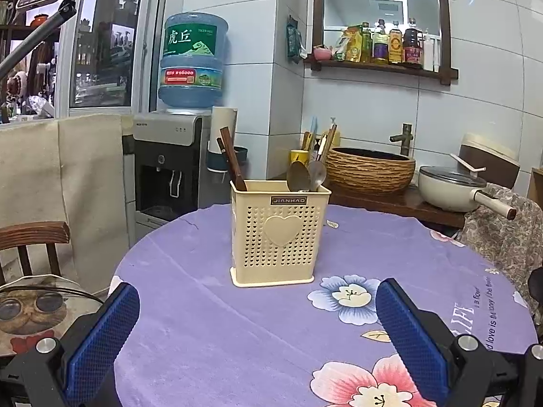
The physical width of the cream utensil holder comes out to 5.3 inches.
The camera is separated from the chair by 19.8 inches.
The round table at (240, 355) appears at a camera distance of 11.9 inches.
